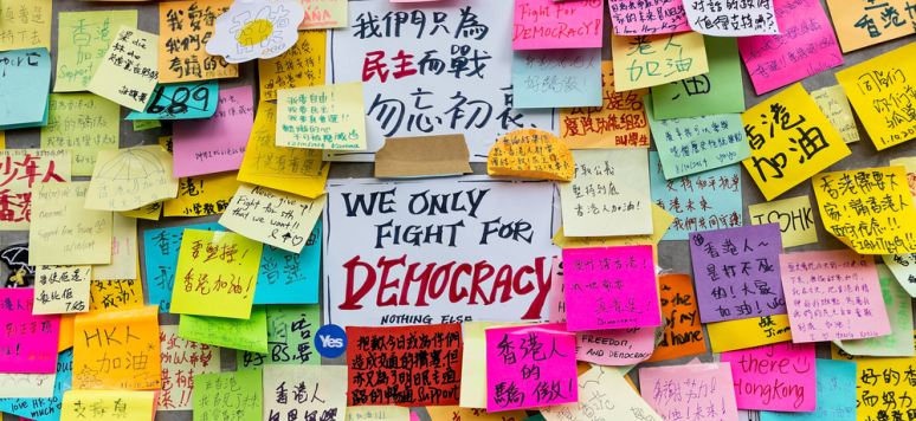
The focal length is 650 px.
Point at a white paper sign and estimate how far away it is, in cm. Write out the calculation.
Location: (437, 252)
Edges: (326, 257), (555, 247)
Span in the image = sqrt((555 - 326)^2 + (257 - 247)^2) = 229 px
Real span ≈ 21.3 cm
Depth = focal length * real span / span in the image = 650 * 21.3 / 229 = 60.5 cm
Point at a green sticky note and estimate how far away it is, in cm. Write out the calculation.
Location: (705, 85)
Edges: (656, 118), (740, 60)
Span in the image = sqrt((740 - 656)^2 + (118 - 60)^2) = 102 px
Real span ≈ 9.0 cm
Depth = focal length * real span / span in the image = 650 * 9.0 / 102 = 57.4 cm
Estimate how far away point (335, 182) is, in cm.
60.0
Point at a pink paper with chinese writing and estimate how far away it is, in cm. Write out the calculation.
Location: (833, 296)
Edges: (780, 271), (889, 323)
Span in the image = sqrt((889 - 780)^2 + (323 - 271)^2) = 121 px
Real span ≈ 10.6 cm
Depth = focal length * real span / span in the image = 650 * 10.6 / 121 = 56.9 cm
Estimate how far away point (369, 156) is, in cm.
59.6
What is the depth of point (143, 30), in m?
0.607
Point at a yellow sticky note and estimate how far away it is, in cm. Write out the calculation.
Location: (789, 141)
Edges: (766, 196), (807, 94)
Span in the image = sqrt((807 - 766)^2 + (196 - 94)^2) = 110 px
Real span ≈ 9.7 cm
Depth = focal length * real span / span in the image = 650 * 9.7 / 110 = 57.3 cm
